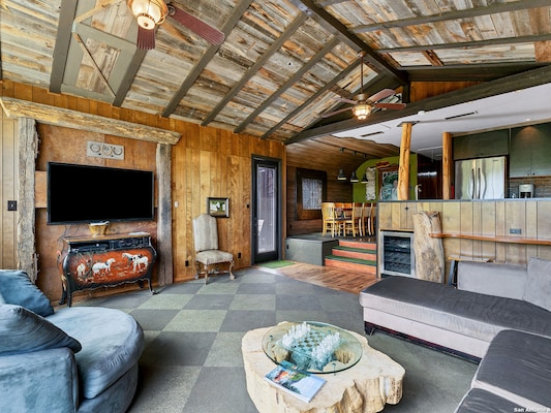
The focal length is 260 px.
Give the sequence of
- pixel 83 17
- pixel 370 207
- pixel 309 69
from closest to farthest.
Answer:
pixel 83 17 → pixel 309 69 → pixel 370 207

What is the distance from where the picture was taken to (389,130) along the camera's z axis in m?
5.64

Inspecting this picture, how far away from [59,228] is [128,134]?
1637 mm

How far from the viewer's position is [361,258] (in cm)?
567

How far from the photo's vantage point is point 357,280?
15.4ft

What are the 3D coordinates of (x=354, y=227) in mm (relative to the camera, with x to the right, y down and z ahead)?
(2084, 565, 7130)

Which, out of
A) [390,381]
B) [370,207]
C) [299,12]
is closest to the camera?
[390,381]

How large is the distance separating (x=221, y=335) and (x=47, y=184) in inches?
116

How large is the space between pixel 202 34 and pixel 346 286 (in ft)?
12.8

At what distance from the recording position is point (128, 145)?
4.10 metres

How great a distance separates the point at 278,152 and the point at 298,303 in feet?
12.3

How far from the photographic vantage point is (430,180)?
813 cm

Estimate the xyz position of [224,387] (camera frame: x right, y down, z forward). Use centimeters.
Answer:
(-37, 133, 191)

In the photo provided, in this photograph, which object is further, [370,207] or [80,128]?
[370,207]

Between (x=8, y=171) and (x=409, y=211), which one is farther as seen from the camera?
(x=409, y=211)

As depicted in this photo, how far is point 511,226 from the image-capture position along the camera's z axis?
348 centimetres

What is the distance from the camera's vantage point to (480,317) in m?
2.14

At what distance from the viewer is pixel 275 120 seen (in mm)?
5328

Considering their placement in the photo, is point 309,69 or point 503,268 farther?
point 309,69

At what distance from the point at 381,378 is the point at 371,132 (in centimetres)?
513

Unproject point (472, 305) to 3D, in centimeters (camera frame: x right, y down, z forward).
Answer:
(169, 85, 234)

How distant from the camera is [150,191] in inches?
167

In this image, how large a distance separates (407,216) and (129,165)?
4.60 m
